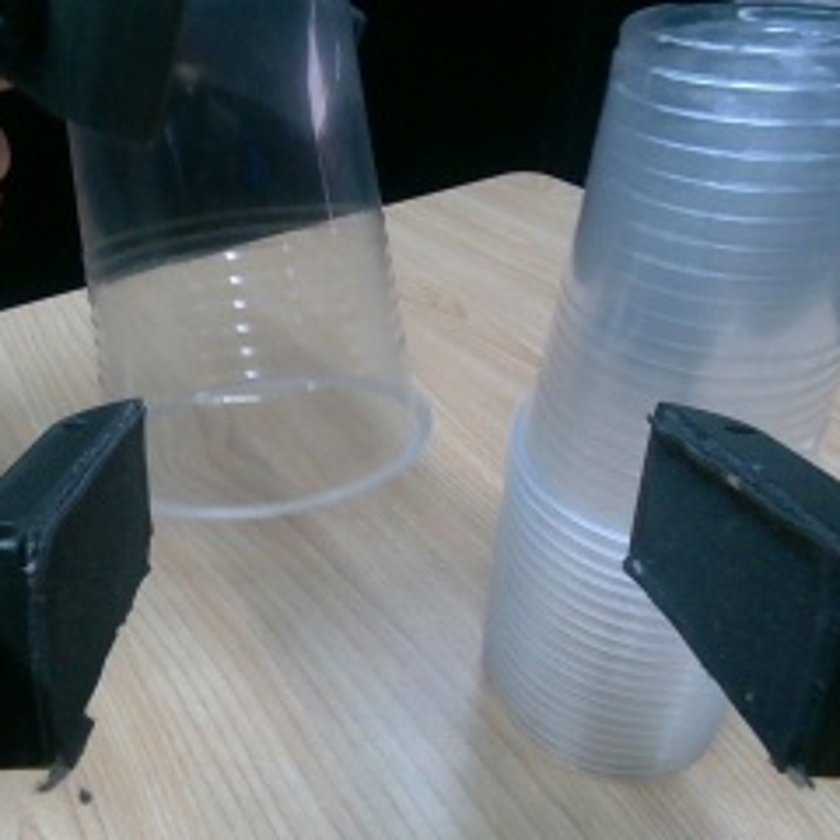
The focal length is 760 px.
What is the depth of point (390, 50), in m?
1.153
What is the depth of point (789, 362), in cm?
14.0
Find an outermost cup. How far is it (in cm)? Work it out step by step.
Position in the image: (232, 225)
Opposite edges: (90, 286), (382, 229)
Size in the image = √((382 - 90)² + (286 - 229)²) = 298 px
Physical size ≈ 5.4 cm
Distance = focal length · physical size / size in the image = 760 · 5.4 / 298 = 13.8 cm
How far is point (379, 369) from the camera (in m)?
0.142
